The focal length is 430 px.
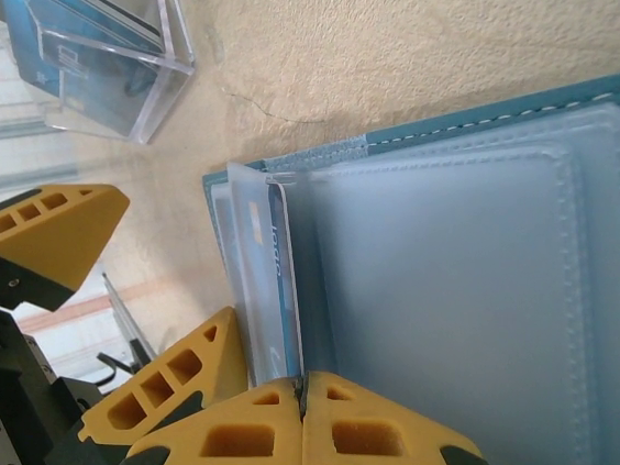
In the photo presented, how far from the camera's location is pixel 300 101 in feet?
0.350

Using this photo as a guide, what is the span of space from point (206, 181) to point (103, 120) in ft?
0.269

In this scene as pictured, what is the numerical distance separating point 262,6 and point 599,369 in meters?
0.106

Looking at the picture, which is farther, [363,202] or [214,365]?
[214,365]

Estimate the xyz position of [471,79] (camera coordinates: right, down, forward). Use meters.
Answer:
(0.025, -0.024, 0.067)

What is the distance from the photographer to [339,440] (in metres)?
0.071

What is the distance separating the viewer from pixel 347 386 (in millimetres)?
83

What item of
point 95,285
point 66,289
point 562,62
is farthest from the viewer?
point 95,285

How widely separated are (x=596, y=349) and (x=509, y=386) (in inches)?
0.71

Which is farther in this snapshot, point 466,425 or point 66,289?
point 66,289

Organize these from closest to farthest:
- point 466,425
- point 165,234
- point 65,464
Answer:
1. point 466,425
2. point 65,464
3. point 165,234

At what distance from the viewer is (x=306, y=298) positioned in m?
0.118

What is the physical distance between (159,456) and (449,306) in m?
0.056

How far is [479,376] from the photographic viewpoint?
0.263ft

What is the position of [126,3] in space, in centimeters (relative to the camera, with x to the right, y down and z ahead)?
(-6.2, -7.8, 14.6)

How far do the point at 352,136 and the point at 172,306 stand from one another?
0.806ft

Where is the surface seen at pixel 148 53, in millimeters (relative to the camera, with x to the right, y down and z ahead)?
(-57, -63, 152)

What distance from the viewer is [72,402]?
0.596 ft

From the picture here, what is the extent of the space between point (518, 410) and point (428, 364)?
0.068 feet

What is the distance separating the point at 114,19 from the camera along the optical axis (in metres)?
0.144

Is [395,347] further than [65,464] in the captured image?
No

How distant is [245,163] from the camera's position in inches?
5.57

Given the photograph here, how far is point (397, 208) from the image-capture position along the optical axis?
87mm
